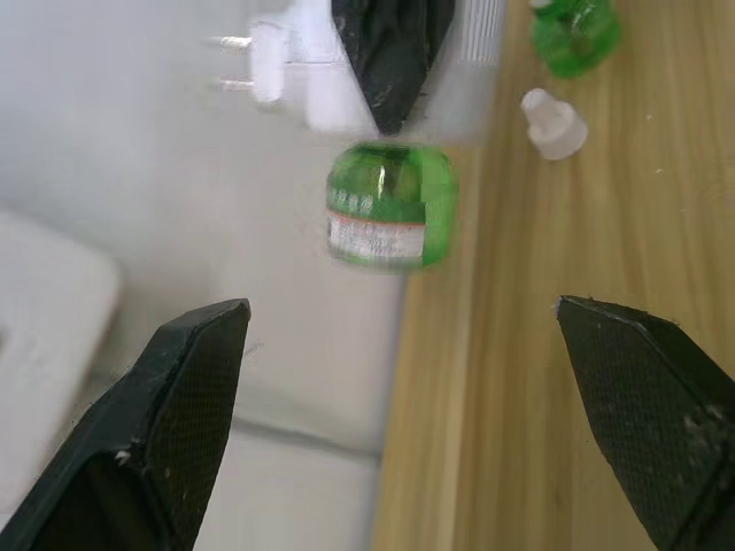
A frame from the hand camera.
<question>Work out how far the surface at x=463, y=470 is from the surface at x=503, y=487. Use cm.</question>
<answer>about 2.3 cm</answer>
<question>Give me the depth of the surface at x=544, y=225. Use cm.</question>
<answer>about 24.5 cm</answer>
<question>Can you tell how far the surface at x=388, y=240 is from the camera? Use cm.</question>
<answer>about 13.0 cm</answer>
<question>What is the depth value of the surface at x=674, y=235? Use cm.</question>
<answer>about 19.5 cm</answer>
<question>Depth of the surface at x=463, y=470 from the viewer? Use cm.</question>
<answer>about 22.8 cm</answer>
